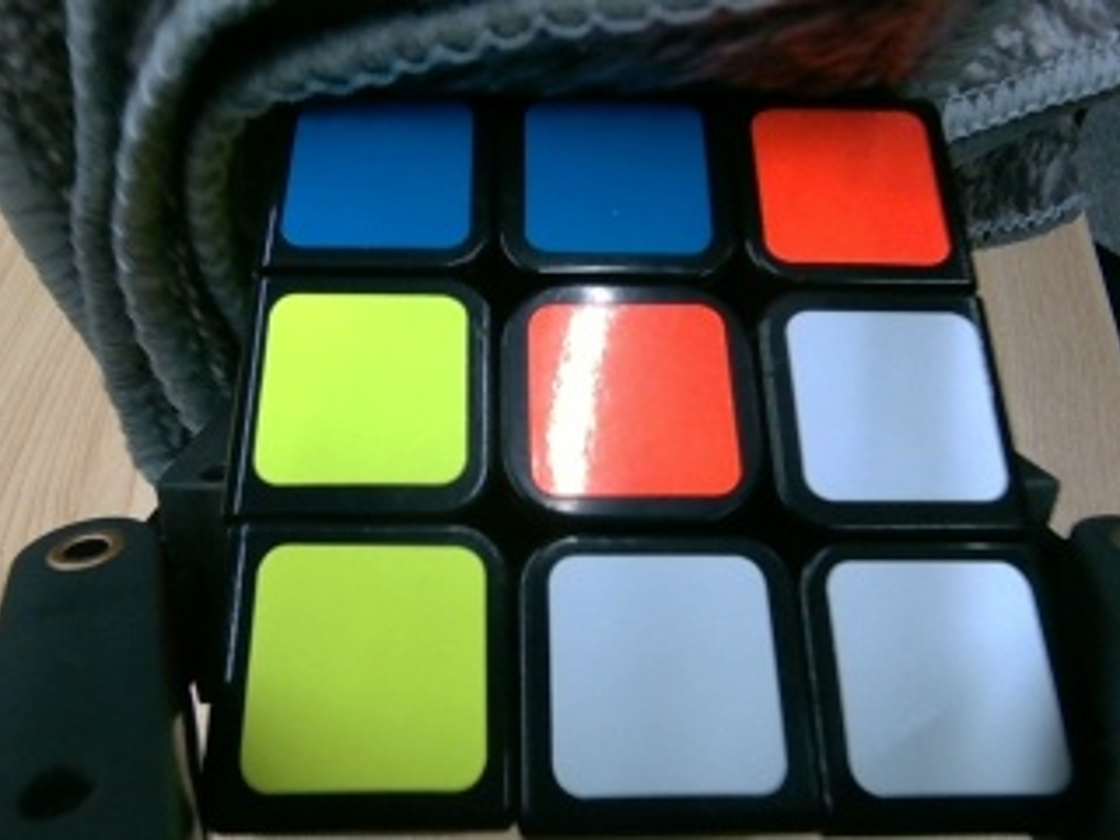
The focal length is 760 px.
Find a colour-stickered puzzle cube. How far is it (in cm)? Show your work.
Pixel: (631, 456)
Edge pixels: (232, 465), (1016, 465)
Span in pixels = 1016 − 232 = 784 px
Physical span ≈ 7.2 cm
Distance = focal length × physical span / span in pixels = 760 × 7.2 / 784 = 7.0 cm
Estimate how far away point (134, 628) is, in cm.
6.2
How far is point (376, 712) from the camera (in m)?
0.063
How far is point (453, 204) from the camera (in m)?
0.077
